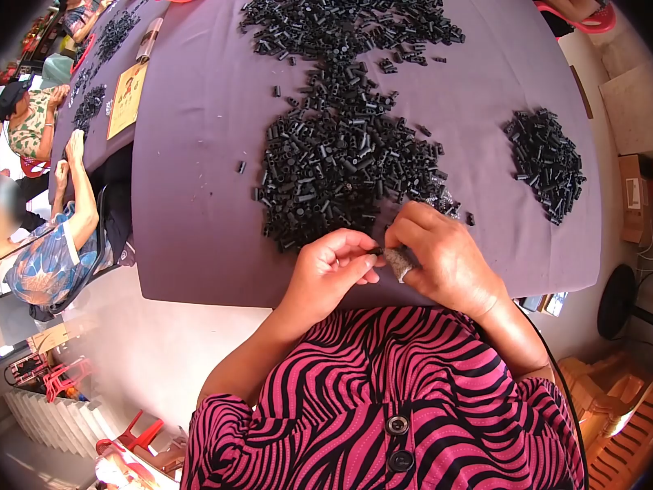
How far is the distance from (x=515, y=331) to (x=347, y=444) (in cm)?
22.3

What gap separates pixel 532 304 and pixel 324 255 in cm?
75.9

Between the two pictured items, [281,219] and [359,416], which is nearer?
[359,416]

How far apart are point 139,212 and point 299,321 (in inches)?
15.73

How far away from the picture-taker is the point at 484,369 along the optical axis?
181 millimetres

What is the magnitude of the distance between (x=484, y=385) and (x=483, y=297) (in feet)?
0.283

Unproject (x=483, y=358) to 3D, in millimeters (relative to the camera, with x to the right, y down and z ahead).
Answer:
(154, 109, 190)

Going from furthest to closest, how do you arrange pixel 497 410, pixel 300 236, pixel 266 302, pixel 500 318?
pixel 266 302
pixel 300 236
pixel 500 318
pixel 497 410

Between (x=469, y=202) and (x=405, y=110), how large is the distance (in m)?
0.152

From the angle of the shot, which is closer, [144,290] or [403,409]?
[403,409]

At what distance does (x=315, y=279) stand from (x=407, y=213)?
11.4 cm

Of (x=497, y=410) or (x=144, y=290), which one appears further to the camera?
(x=144, y=290)

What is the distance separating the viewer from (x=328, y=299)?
25.4 centimetres

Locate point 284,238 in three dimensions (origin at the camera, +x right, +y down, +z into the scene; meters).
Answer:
(-0.056, -0.010, 0.334)

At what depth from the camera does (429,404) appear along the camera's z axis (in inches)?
6.89

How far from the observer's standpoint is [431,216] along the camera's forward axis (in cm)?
22.4

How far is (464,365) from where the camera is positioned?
0.189 meters

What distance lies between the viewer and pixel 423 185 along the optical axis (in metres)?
0.295

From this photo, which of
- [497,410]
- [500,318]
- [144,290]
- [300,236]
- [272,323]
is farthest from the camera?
[144,290]

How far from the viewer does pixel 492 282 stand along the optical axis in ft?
0.697

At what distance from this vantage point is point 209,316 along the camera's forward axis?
1.022 m

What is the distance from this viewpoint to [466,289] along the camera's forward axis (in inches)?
8.20

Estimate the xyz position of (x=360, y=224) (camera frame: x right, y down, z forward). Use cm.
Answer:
(4.3, -2.6, 31.6)
